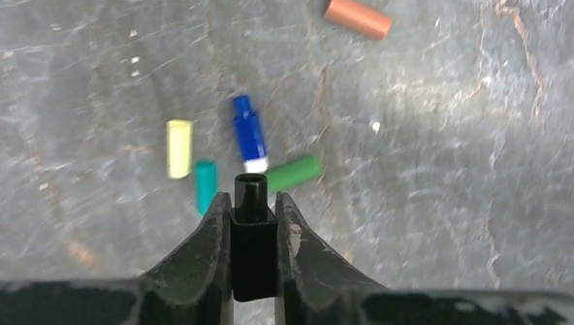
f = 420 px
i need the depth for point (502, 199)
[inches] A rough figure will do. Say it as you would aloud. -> nine inches
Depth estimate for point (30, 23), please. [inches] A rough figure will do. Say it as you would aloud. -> eight inches
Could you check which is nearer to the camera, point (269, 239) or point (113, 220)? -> point (269, 239)
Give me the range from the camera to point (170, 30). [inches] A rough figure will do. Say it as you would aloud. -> eight inches
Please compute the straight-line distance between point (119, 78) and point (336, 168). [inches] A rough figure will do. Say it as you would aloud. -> five inches
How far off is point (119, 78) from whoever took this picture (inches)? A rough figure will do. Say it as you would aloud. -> nine inches
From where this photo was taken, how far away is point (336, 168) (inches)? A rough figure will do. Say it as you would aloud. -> nine inches
